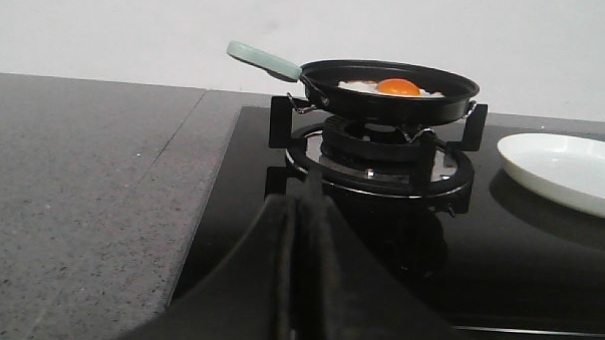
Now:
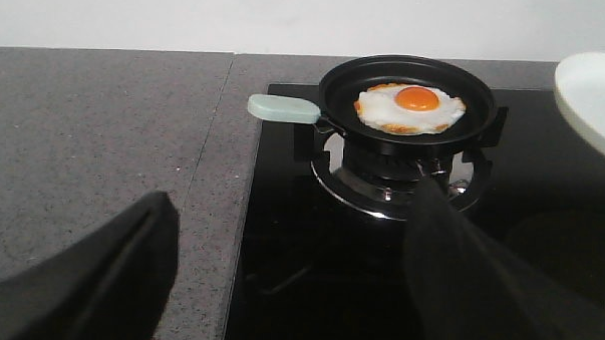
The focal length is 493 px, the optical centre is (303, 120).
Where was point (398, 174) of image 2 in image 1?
[381, 153]
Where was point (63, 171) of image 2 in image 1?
[7, 148]
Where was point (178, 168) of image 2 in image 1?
[138, 154]
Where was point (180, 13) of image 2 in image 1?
[155, 43]
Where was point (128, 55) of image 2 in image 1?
[96, 83]
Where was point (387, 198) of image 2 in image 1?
[370, 175]
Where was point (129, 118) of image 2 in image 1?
[90, 120]
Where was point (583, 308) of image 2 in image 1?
on the gripper
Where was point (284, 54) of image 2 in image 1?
[258, 92]
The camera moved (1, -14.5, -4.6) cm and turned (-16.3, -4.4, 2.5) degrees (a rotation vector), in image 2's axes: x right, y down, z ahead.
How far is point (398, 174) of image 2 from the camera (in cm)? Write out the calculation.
Same point in image 1: (381, 153)
Lens distortion: small
With the camera's turn undone = (381, 153) rotated by (16.3, 4.4, -2.5) degrees = (421, 6)
Parallax in y = 6 − 174 = -168 px
Pixels from centre = 6 − 120 = -114 px
Depth = (focal length × move down − pixels from centre × move ahead) / parallax = (493 × (-14.5) − (-114) × (-4.6)) / (-168) = (-7148.5 − 524.4) / (-168) = -7672.9 / (-168) = 45.7 cm
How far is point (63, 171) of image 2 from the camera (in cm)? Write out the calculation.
Same point in image 1: (7, 148)
Lens distortion: small
With the camera's turn undone = (7, 148) rotated by (16.3, 4.4, -2.5) degrees = (49, 20)
Parallax in y = 20 − 171 = -151 px
Pixels from centre = 20 − 120 = -100 px
Depth = (focal length × move down − pixels from centre × move ahead) / parallax = (493 × (-14.5) − (-100) × (-4.6)) / (-151) = (-7148.5 − 460) / (-151) = -7608.5 / (-151) = 50.4 cm
